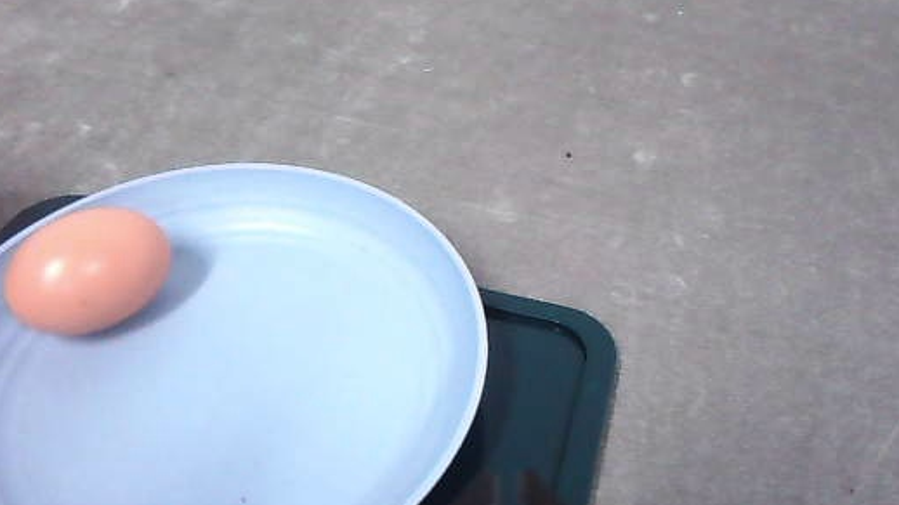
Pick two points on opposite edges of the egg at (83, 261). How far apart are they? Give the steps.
Real size ≈ 4.3 cm
Edges: (61, 217), (115, 324)
Apparent size = √((115 - 61)² + (324 - 217)²) = 120 px
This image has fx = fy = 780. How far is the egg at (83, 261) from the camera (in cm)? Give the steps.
Distance from the camera = focal length × real size / apparent size = 780 × 4.3 / 120 = 27.9 cm
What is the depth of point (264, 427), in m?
0.284
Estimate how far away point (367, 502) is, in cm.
26.2
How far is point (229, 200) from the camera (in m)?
0.339
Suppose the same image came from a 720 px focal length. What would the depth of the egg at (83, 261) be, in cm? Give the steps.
Distance from the camera = focal length × real size / apparent size = 720 × 4.3 / 120 = 25.8 cm
